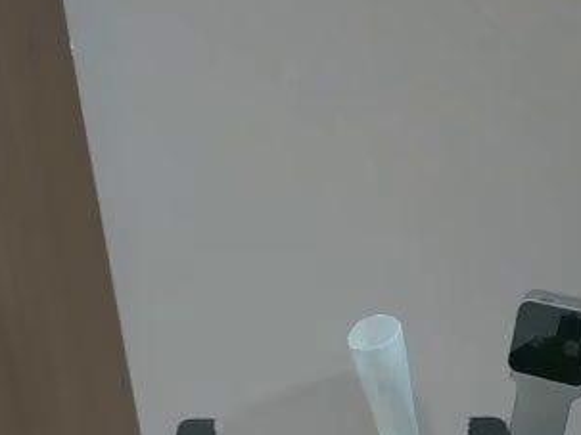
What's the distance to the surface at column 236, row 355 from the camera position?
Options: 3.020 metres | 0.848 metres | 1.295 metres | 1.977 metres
0.848 metres
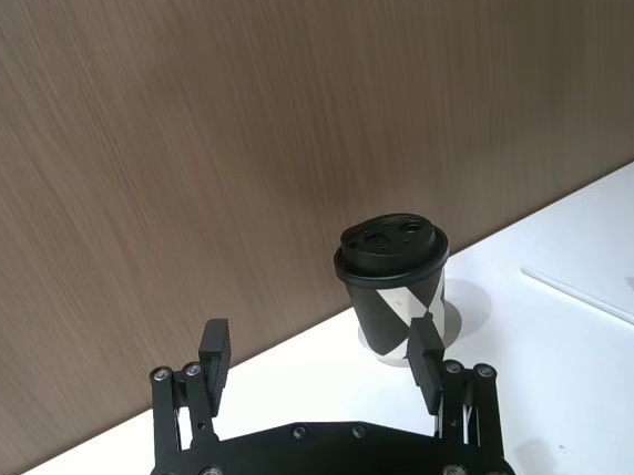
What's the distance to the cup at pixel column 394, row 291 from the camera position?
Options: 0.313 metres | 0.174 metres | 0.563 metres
0.313 metres
